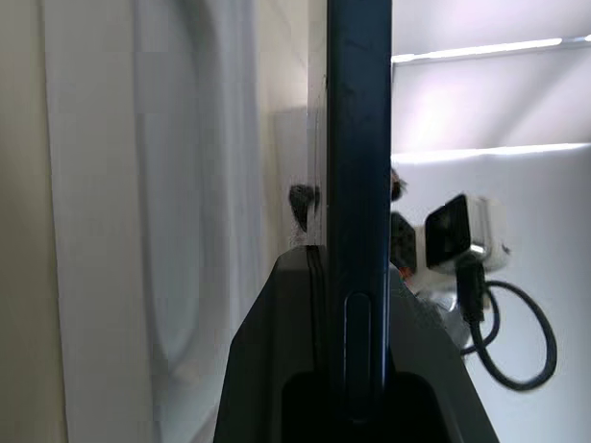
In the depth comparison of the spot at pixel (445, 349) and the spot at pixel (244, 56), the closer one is the spot at pixel (445, 349).
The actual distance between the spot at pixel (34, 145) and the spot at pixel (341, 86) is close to 74 mm.
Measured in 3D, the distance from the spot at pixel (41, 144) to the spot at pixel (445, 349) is 97 mm.
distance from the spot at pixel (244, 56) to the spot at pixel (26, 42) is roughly 140 mm
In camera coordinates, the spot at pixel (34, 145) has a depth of 86 mm.
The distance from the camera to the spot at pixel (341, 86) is 58 mm.
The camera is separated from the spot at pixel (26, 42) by 84 mm.
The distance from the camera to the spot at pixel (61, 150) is 91 mm.
